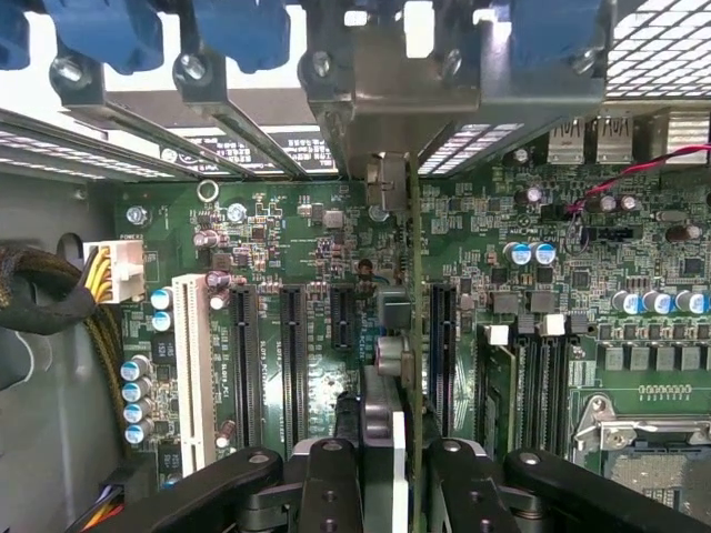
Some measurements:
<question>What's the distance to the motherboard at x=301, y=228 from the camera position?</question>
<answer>17.9cm.</answer>
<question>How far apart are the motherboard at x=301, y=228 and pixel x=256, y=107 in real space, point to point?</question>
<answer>10.2cm.</answer>
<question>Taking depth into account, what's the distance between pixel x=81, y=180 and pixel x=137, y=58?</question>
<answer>12.1cm.</answer>
